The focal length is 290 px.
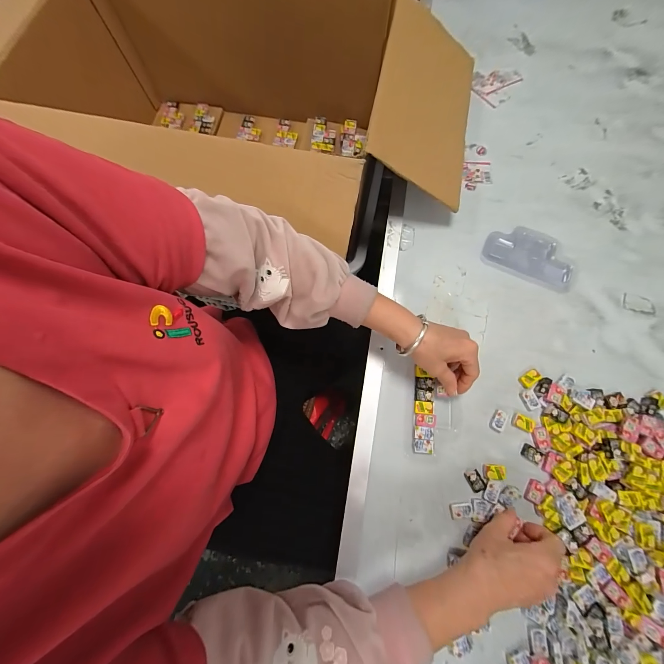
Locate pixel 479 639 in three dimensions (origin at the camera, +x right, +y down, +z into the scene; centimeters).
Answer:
(17.5, 36.6, 34.5)

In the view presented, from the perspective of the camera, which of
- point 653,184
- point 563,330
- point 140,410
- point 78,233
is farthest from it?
point 653,184

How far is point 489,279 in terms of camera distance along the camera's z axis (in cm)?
44.8

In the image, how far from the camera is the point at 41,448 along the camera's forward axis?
15.3cm

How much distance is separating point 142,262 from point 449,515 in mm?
440

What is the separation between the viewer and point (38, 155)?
154mm

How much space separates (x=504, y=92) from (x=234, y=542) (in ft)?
2.926

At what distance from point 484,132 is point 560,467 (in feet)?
1.782

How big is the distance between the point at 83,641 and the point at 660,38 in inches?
45.06

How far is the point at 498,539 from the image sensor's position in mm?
313

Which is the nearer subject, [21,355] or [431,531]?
[21,355]

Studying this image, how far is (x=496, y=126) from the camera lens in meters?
0.515

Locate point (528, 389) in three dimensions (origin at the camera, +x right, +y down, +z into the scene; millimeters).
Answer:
(273, 80, 403)

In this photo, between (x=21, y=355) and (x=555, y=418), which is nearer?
(x=21, y=355)

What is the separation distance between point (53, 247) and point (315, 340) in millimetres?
361

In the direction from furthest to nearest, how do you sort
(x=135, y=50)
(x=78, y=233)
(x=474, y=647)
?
1. (x=135, y=50)
2. (x=474, y=647)
3. (x=78, y=233)

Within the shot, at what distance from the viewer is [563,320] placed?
429 millimetres

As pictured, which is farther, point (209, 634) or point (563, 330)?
point (563, 330)

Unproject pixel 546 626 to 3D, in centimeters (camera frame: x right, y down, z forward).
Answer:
(25.1, 34.4, 33.8)

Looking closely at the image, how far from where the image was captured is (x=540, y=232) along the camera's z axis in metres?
0.457

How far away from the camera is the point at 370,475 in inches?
15.30

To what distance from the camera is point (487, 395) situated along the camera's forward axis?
410 millimetres

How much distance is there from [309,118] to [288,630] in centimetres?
87.4
